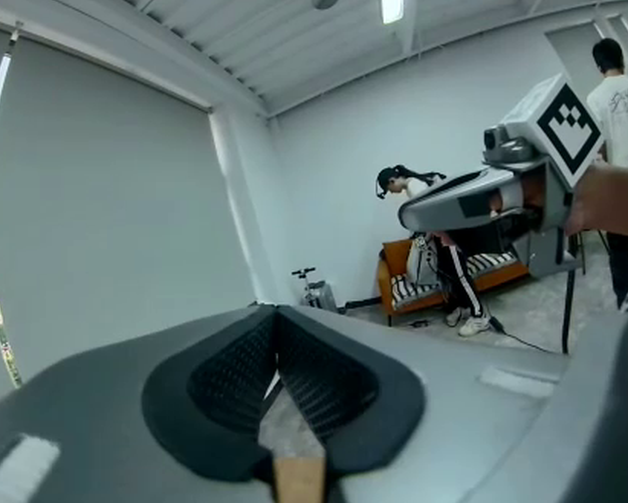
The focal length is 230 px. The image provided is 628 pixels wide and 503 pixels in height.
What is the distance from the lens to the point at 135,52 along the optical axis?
0.87 m

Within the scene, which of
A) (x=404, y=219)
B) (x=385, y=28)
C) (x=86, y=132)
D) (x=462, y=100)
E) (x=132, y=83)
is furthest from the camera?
(x=462, y=100)

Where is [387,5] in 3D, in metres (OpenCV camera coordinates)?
(0.641, -1.769, 1.094)

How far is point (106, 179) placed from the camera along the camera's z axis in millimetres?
891

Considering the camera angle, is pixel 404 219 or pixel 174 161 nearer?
pixel 404 219

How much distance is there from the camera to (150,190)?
1.17m

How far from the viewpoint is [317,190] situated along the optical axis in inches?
111.69

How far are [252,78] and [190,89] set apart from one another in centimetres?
90.8

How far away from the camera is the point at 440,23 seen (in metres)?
1.75

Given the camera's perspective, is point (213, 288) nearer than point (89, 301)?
No

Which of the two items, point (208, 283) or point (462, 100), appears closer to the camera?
point (208, 283)

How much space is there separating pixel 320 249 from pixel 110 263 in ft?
7.68

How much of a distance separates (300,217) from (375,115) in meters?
1.61

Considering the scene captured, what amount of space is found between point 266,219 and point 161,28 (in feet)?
6.09

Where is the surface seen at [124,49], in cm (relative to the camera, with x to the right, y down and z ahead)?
(-119.7, -123.3, 79.3)

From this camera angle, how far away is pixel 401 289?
223.1 centimetres

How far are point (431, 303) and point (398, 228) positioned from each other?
982 mm

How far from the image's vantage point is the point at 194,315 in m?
1.38

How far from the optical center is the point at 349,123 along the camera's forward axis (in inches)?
101.68

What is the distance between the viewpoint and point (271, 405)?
5.277ft

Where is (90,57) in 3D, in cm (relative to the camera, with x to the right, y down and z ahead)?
(-133.9, -110.2, 66.6)

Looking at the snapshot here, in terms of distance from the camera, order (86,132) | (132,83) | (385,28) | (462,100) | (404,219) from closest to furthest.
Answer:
(404,219)
(86,132)
(132,83)
(385,28)
(462,100)

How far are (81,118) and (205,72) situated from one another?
45.37 inches
